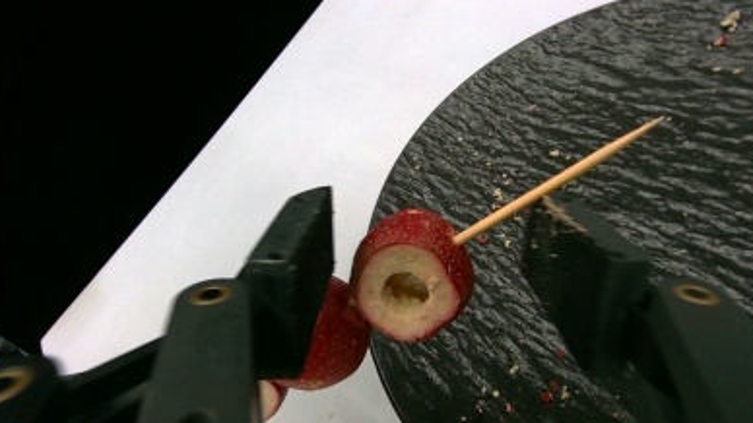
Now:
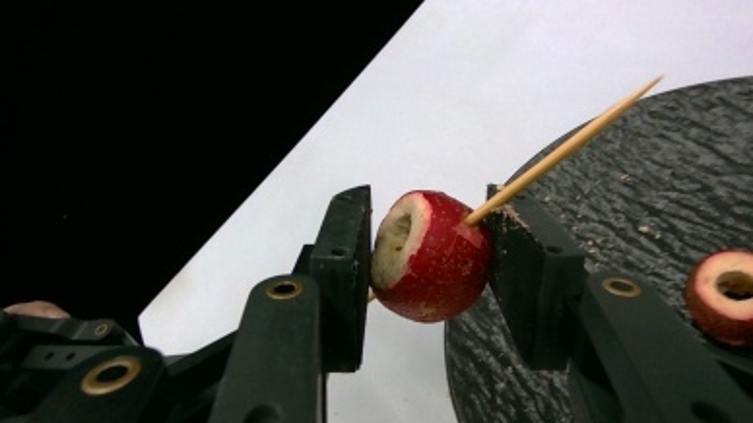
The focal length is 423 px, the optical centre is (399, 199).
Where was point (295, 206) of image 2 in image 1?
[214, 196]
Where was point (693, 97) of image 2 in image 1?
[590, 22]
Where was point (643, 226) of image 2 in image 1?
[553, 150]
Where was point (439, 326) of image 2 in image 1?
hidden
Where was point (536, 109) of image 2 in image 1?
[449, 64]
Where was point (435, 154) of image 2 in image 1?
[353, 121]
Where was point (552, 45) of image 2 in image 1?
[461, 3]
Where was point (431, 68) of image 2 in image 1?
[347, 42]
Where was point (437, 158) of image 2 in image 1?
[355, 124]
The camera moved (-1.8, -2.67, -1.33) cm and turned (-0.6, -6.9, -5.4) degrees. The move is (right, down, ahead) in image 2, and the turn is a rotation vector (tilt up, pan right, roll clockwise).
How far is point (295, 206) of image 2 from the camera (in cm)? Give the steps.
In image 1: (214, 196)
Lens distortion: small
Without the rotation = (214, 196) rotated by (0.6, 6.9, 5.4) degrees = (273, 177)
Shift in y = 177 − 206 = -29 px
Pixels from centre = 177 − 199 = -22 px
Depth = (focal length × move down − pixels from centre × move ahead) ÷ shift = (423 × (-2.67) − (-22) × (-1.33)) ÷ (-29) = (-1129.41 − 29.26) ÷ (-29) = -1158.67 ÷ (-29) = 40.0 cm
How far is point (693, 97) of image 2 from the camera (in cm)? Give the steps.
In image 1: (590, 22)
Lens distortion: small
Without the rotation = (590, 22) rotated by (0.6, 6.9, 5.4) degrees = (674, 27)
Shift in y = 27 − 97 = -70 px
Pixels from centre = 27 − 199 = -172 px
Depth = (focal length × move down − pixels from centre × move ahead) ÷ shift = (423 × (-2.67) − (-172) × (-1.33)) ÷ (-70) = (-1129.41 − 228.76) ÷ (-70) = -1358.17 ÷ (-70) = 19.4 cm
